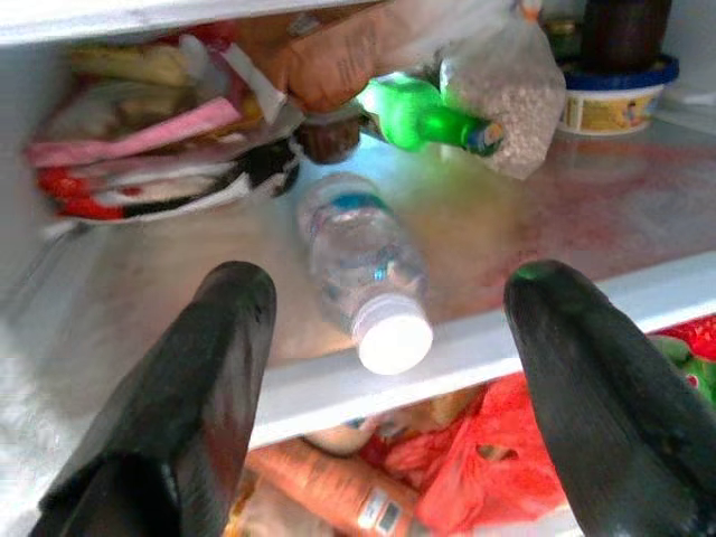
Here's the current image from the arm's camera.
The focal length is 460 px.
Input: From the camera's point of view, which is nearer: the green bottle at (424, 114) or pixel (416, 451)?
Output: pixel (416, 451)
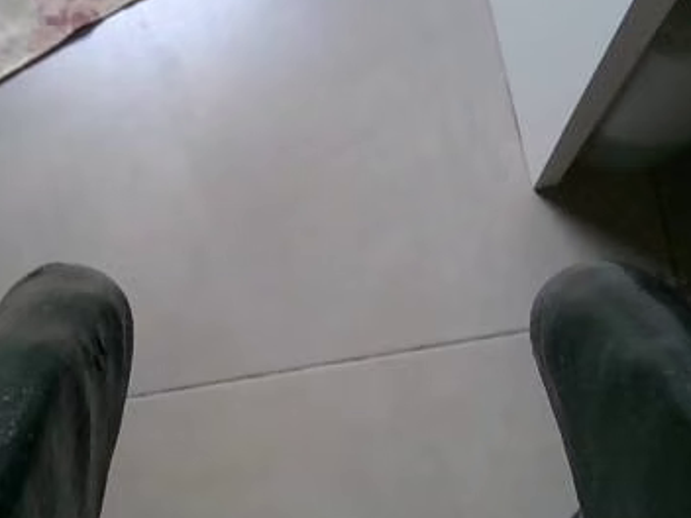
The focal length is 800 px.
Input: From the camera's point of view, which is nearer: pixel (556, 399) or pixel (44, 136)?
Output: pixel (556, 399)
